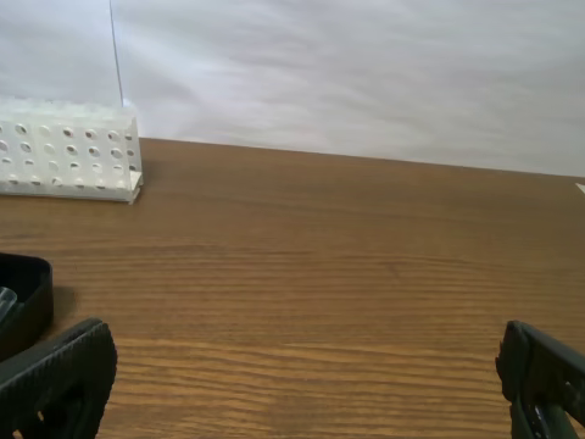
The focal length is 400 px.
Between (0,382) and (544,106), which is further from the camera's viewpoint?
(544,106)

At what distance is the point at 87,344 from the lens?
0.088 meters

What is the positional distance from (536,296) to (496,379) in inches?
5.23

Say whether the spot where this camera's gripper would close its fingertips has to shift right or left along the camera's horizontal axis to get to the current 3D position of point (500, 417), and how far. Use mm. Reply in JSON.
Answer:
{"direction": "right", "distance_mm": 142}

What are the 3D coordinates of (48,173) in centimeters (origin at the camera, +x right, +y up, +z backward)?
(-26.1, 4.9, -43.3)

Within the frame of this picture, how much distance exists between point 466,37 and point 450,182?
0.665 ft

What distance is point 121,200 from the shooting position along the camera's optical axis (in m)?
0.455

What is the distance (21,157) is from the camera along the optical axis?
422 mm

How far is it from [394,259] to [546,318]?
15.0cm

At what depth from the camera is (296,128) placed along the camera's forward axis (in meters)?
0.610

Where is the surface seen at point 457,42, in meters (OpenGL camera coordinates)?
(0.230, 0.247, -0.545)

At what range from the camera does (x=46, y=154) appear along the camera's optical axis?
0.421 metres

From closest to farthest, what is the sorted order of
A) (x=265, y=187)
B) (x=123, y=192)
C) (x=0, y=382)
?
(x=0, y=382) < (x=123, y=192) < (x=265, y=187)

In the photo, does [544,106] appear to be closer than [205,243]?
No

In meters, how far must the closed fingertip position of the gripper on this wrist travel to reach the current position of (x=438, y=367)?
0.246

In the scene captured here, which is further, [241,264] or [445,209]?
[445,209]

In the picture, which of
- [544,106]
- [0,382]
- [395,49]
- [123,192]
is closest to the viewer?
[0,382]

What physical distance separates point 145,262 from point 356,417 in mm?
229

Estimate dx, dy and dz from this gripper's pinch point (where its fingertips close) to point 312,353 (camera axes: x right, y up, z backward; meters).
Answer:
(0.011, -0.072, -0.205)

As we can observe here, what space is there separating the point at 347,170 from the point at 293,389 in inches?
14.84

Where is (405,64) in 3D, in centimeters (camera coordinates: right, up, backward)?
(16.1, 22.1, -56.1)

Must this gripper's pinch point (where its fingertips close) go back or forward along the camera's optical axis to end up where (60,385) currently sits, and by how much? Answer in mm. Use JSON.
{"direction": "back", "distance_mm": 19}

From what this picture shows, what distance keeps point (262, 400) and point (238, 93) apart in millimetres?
440

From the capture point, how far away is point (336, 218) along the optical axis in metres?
0.471

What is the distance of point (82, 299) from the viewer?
12.83 inches

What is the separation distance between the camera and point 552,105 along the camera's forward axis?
23.47 inches

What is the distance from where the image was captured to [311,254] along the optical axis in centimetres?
40.8
